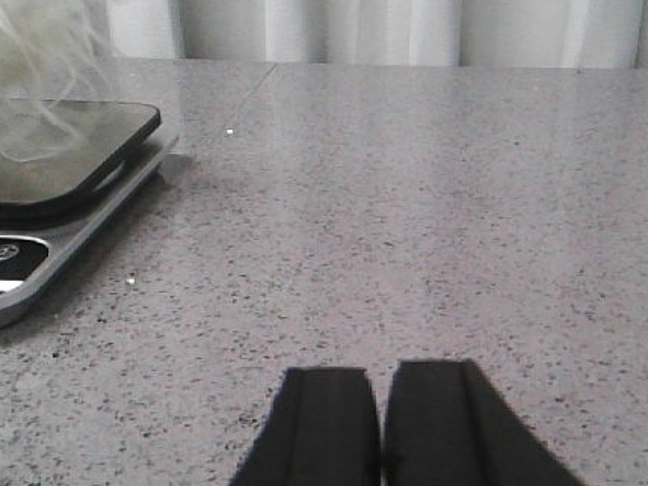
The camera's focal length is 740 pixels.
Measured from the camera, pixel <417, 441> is 8.7 centimetres away.
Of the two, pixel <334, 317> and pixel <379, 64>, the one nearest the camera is pixel <334, 317>.
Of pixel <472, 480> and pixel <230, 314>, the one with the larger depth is pixel <230, 314>.
